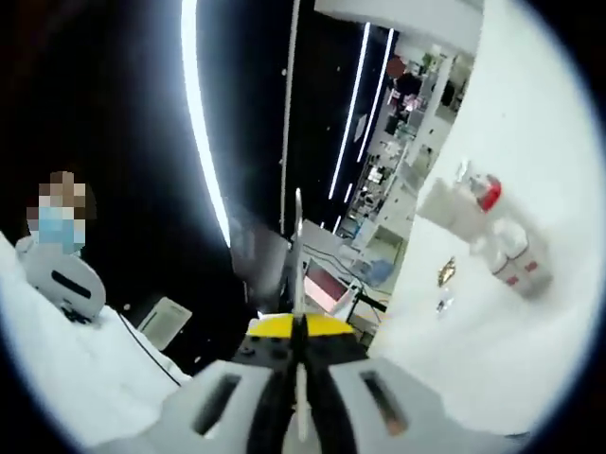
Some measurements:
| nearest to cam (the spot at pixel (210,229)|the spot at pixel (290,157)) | The spot at pixel (210,229). |
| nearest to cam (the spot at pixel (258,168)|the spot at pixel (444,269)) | The spot at pixel (444,269). |
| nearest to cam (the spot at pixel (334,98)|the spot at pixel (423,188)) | The spot at pixel (423,188). |
